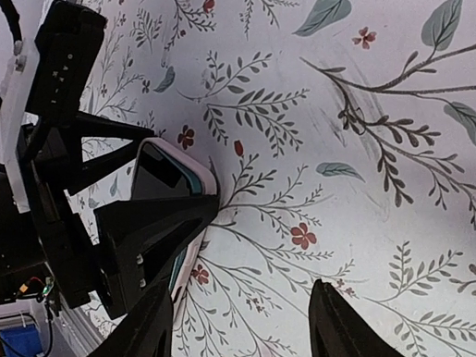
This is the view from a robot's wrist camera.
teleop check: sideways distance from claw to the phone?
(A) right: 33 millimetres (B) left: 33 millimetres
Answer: B
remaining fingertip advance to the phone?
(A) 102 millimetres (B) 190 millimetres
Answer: A
